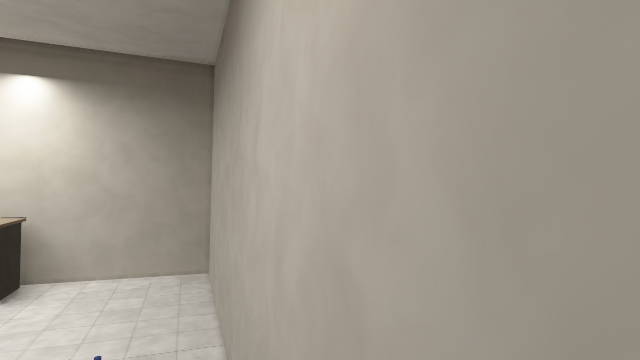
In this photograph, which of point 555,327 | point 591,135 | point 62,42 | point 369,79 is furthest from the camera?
point 62,42

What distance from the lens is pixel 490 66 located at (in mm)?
393

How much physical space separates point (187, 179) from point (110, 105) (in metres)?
1.291

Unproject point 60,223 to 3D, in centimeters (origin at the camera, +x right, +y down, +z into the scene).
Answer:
(-311.5, 52.2, 427.1)

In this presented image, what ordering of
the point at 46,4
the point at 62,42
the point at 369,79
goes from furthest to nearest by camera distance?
the point at 62,42 → the point at 46,4 → the point at 369,79

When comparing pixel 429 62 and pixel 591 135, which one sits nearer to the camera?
pixel 591 135

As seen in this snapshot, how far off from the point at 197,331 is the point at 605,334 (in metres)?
3.238

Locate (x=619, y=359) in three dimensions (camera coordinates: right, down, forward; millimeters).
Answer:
(227, 136, 270)

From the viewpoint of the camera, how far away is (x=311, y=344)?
3.004 feet

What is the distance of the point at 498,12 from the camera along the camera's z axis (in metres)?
0.384

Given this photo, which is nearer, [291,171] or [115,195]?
[291,171]

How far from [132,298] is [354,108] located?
3.967 metres

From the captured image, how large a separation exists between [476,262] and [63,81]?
5.215 metres

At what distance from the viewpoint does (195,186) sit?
4803mm

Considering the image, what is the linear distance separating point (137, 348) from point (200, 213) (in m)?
2.296

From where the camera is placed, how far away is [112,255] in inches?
175.79

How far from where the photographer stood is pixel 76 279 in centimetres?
433.3

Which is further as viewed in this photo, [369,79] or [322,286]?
[322,286]

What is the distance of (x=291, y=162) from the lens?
3.728 ft

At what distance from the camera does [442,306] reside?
0.456 metres

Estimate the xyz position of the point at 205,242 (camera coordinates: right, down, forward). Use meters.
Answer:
(-1.562, 0.852, 4.853)

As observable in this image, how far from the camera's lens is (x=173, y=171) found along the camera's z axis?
15.438 feet

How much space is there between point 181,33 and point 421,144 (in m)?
4.000
